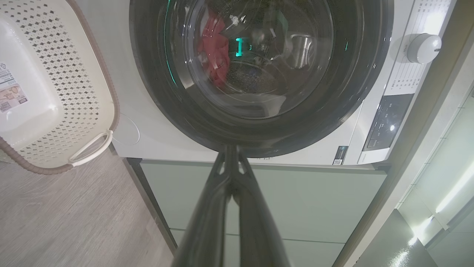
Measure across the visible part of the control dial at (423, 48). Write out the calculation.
Physical span ~ 5.8 cm
Endpoints: (421, 63), (426, 33)
Span in pixels = sqrt((426 - 421)**2 + (63 - 33)**2) = 30 px
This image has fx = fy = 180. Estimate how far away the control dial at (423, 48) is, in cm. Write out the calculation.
Depth = focal length * physical span / span in pixels = 180 * 5.8 / 30 = 34.8 cm
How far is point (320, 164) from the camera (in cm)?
53.3
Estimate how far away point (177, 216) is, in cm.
81.4
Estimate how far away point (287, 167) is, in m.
0.577
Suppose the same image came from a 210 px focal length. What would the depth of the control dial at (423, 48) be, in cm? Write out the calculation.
Depth = focal length * physical span / span in pixels = 210 * 5.8 / 30 = 40.6 cm
